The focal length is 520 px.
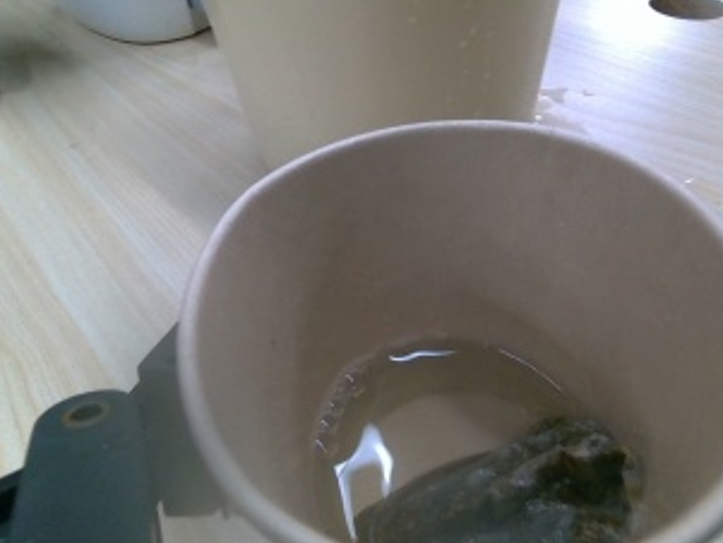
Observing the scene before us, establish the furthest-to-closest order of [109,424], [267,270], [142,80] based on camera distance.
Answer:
[142,80]
[267,270]
[109,424]

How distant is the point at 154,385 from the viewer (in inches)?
2.98

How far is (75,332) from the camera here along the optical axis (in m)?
0.189

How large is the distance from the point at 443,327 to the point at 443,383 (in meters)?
0.016

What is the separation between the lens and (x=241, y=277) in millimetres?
85

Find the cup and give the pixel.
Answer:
[488,258]

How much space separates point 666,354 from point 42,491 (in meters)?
0.090

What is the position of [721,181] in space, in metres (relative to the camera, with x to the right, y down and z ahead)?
(0.154, -0.039, 0.212)

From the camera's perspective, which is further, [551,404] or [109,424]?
[551,404]

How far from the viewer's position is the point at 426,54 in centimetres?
16.7

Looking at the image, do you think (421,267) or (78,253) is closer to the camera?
(421,267)

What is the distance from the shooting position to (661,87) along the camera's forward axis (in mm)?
268

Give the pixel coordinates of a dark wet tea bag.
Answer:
[512,491]

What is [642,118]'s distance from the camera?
0.249m

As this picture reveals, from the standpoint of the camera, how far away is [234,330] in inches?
3.25

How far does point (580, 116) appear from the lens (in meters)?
0.255

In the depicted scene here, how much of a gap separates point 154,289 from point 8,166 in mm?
131

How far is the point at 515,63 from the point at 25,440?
0.663 feet

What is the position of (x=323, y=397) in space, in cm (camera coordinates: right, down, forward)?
(-0.9, 3.2, 13.2)
